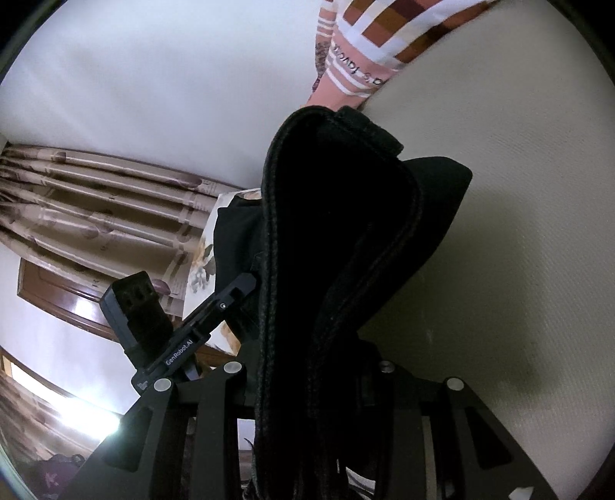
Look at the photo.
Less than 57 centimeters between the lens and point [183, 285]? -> no
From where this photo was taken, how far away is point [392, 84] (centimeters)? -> approximately 24.7 centimeters
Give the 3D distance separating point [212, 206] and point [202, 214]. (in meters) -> approximately 0.062 meters
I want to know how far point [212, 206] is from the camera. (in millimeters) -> approximately 1073 millimeters
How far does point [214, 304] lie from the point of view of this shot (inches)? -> approximately 7.7 inches
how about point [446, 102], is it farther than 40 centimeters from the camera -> no
